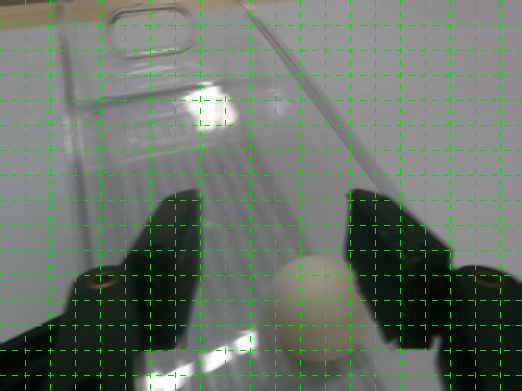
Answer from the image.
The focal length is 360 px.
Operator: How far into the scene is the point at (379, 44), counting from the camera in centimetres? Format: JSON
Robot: {"value_cm": 33.1}
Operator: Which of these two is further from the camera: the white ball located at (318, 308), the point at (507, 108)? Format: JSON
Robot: {"value": "point at (507, 108)"}
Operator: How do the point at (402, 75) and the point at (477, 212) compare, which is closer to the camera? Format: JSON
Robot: {"value": "point at (477, 212)"}
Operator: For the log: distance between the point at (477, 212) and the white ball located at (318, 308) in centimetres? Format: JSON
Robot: {"value_cm": 14.2}
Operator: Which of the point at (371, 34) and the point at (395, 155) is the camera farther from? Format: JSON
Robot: {"value": "point at (371, 34)"}
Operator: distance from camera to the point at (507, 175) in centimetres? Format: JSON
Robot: {"value_cm": 24.1}
